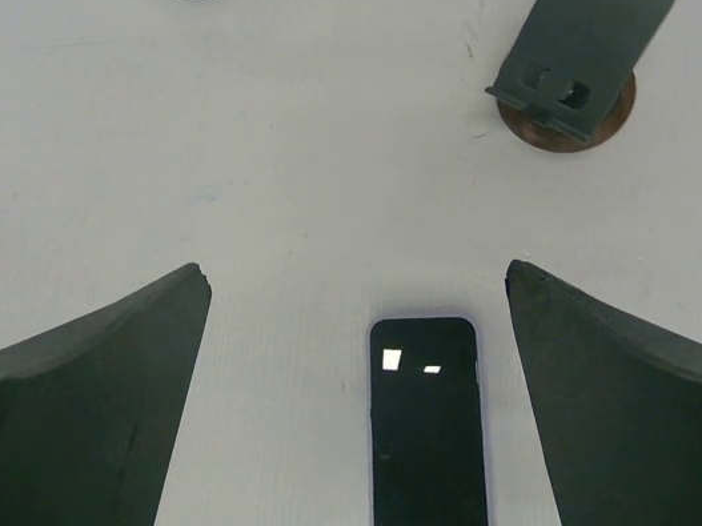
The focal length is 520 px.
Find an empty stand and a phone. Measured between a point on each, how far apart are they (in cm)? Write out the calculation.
Empty stand: pixel (584, 33), depth ≈ 29.9 cm
Phone: pixel (425, 420), depth ≈ 32.8 cm
Difference across the image ≈ 25.1 cm
Depth difference = 32.8 − 29.9 = 2.9 cm
Straight-line distance = √(difference across the image² + depth difference²) = √(25.1² + 2.9²) = 25.3 cm
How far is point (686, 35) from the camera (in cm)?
36.2
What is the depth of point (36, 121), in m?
0.458
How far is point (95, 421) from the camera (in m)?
0.088
